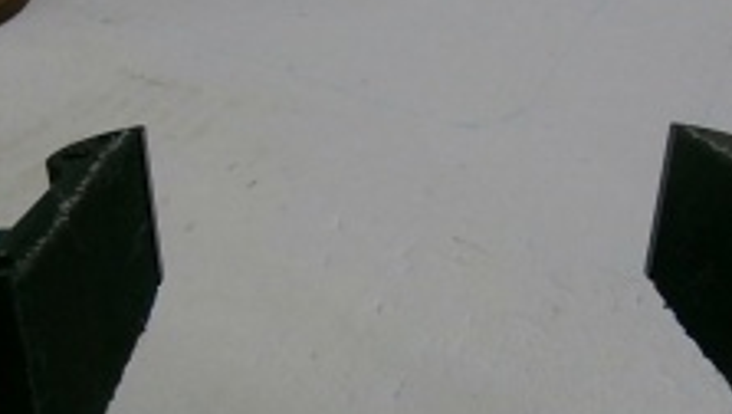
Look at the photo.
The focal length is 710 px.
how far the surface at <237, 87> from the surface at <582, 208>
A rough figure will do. 17 cm
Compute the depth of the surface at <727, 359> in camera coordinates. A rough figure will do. Estimated at 10 cm.
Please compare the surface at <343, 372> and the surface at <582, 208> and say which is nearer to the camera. The closer one is the surface at <343, 372>.
